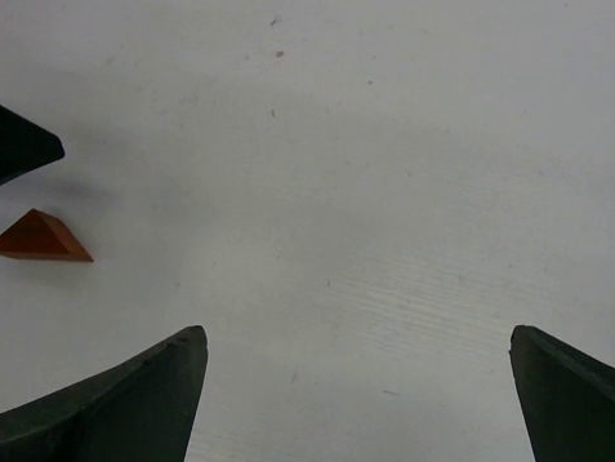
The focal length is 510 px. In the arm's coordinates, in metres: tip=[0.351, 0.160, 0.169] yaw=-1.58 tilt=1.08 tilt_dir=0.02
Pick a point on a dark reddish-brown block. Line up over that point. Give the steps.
Dark reddish-brown block: at (39, 235)
Spot straight below the gripper: (378, 350)
Error right in the picture ≈ -0.219 m
Error up in the picture ≈ 0.071 m
Picture right, in the arm's axes = (cos(yaw), sin(yaw)) = (cos(-1.58), sin(-1.58)) = (-0.009, -1.000)
Picture up, in the arm's axes = (-sin(yaw), cos(yaw)) = (1.000, -0.009)
Move = error right · picture right + error up · picture up = -0.219 · (-0.009, -1.000) + 0.071 · (1.000, -0.009) = (0.073, 0.218) m
New position = tip + move = (0.351, 0.160) + (0.073, 0.218) = (0.424, 0.378) m
Length of the move = √(0.073² + 0.218²) = 0.230 m
Lined up before the move (within 0.02 m)? 0.230 ≥ 0.02, so no
